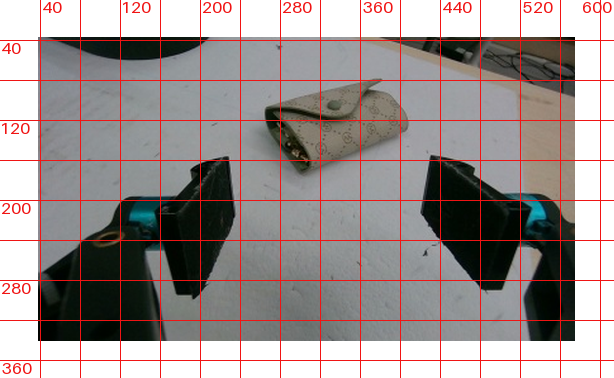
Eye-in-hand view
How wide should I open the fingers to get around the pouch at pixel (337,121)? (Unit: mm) The width of the pouch at pixel (337,121) is 56 mm.
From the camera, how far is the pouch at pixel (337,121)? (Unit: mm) In camera coordinates, the pouch at pixel (337,121) has a depth of 204 mm.
